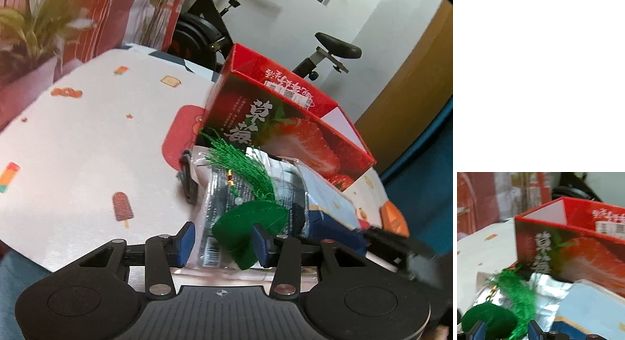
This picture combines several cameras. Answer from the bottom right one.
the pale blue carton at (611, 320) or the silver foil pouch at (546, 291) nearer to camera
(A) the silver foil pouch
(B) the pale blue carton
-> (B) the pale blue carton
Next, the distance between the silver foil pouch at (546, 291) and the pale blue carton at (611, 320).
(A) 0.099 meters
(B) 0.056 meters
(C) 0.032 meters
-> (A) 0.099 meters
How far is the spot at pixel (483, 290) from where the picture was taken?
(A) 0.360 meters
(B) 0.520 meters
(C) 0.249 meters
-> (C) 0.249 meters
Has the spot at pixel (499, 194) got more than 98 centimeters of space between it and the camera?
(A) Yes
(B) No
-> (B) No
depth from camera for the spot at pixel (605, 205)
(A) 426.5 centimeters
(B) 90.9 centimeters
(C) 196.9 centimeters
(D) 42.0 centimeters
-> (D) 42.0 centimeters
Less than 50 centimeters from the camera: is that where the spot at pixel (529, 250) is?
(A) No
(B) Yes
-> (B) Yes
